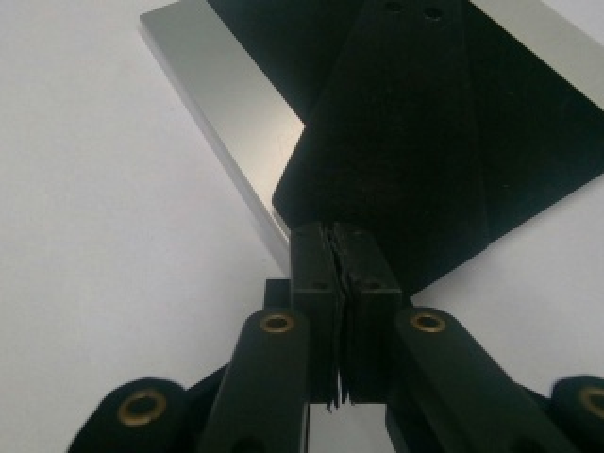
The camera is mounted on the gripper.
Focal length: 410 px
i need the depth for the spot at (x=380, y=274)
7.7 cm.
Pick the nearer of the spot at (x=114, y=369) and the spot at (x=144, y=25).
The spot at (x=114, y=369).
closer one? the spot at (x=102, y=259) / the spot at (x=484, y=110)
The spot at (x=102, y=259).
